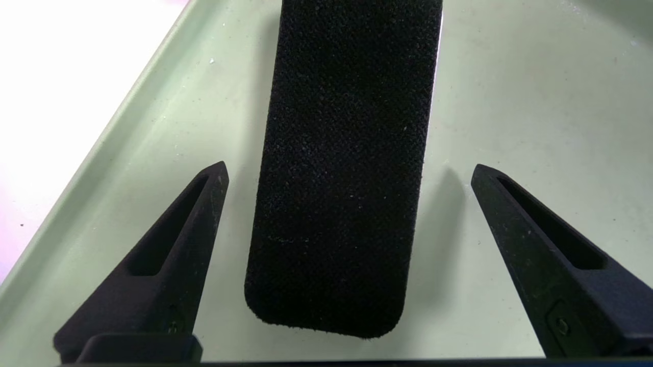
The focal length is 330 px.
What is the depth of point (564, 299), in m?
0.077
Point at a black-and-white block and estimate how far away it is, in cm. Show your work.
Position in the image: (342, 168)
Edge pixels: (263, 150), (421, 171)
Size in the image = sqrt((421 - 263)**2 + (171 - 150)**2) = 159 px
Physical size ~ 5.5 cm
Depth = focal length * physical size / size in the image = 330 * 5.5 / 159 = 11.4 cm
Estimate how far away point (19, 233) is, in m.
0.154
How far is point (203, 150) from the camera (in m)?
0.146
